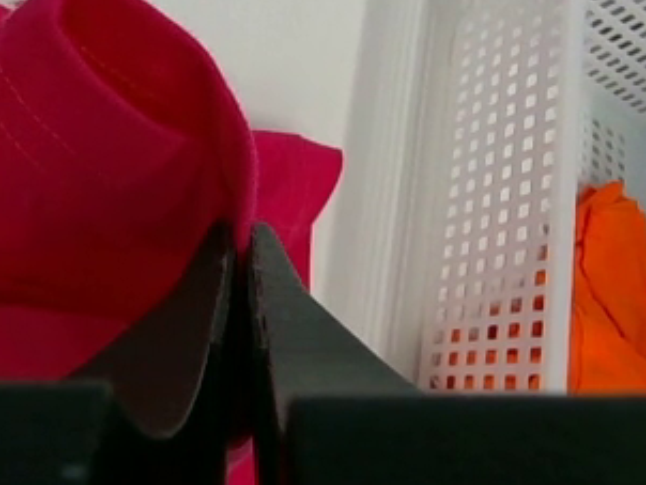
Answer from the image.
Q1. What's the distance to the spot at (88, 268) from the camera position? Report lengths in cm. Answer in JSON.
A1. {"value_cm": 15.1}

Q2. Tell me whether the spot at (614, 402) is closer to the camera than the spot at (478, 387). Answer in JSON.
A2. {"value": true}

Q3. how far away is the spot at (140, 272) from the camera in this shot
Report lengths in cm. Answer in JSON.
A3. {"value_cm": 15.0}

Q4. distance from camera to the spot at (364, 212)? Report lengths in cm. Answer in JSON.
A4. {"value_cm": 41.5}

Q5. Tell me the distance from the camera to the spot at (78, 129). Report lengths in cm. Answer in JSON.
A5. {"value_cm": 13.9}

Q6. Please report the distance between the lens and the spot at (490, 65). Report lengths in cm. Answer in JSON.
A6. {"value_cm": 42.5}

